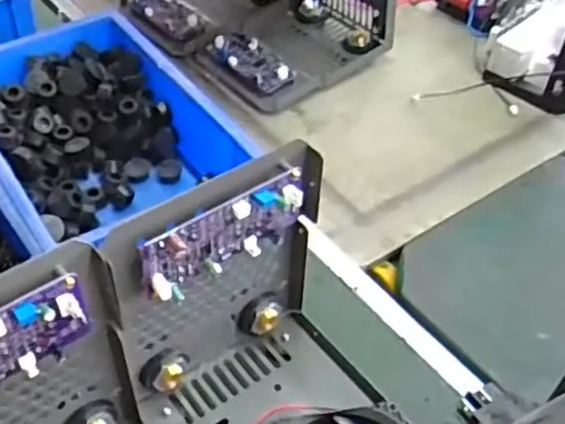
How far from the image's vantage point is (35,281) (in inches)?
14.24

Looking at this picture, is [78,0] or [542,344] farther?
[78,0]

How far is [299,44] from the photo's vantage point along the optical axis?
834 mm

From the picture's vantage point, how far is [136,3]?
2.882ft

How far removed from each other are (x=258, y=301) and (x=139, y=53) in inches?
12.40

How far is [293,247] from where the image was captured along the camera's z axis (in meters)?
0.513

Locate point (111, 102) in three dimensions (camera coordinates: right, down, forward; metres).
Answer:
(-0.172, -0.109, 0.692)

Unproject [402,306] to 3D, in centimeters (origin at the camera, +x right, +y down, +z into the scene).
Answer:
(9.9, 7.9, 60.2)

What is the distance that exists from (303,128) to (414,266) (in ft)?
0.710

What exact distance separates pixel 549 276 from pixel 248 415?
292mm

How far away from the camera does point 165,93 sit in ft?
2.242

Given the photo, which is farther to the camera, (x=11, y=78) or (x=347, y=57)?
(x=347, y=57)

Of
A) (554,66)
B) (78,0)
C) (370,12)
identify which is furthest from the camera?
(78,0)

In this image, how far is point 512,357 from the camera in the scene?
21.55 inches

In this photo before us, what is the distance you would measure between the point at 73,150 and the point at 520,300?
417 millimetres

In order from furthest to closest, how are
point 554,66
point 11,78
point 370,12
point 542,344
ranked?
point 370,12
point 554,66
point 11,78
point 542,344

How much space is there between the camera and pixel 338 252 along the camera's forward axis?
630mm

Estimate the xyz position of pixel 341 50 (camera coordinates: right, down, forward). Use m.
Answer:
(0.066, -0.188, 0.837)

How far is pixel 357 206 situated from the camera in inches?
27.06

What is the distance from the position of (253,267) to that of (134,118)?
0.858 ft

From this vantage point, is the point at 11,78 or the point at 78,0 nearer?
the point at 11,78

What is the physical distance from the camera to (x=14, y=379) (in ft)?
1.328

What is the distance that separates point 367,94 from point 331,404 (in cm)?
40.1
